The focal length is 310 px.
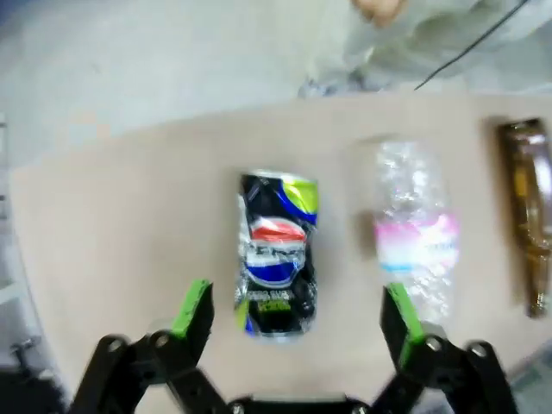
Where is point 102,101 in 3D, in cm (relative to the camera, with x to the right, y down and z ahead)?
(-63.7, -40.4, 97.6)

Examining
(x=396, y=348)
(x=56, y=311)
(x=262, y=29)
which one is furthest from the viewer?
(x=262, y=29)

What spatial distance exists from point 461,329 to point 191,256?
0.837ft

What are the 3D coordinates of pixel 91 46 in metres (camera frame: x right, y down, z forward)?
(-0.738, -0.664, 0.977)

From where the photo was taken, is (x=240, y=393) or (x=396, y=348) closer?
(x=396, y=348)

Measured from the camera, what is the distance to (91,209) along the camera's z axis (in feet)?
0.72

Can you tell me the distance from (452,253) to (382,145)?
97mm

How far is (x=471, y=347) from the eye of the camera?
85 millimetres

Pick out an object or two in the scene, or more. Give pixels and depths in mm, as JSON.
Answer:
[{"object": "dark can", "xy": [277, 250], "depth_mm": 191}]

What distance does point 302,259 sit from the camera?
0.645 feet

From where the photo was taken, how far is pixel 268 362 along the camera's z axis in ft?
0.78

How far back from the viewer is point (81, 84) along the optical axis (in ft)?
3.20

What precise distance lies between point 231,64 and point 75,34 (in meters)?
0.73

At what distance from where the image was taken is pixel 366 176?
0.760ft

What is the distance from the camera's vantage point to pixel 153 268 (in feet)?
0.74

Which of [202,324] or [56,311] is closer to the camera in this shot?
[202,324]

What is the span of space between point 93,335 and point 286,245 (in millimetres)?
193

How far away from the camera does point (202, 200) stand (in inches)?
8.88
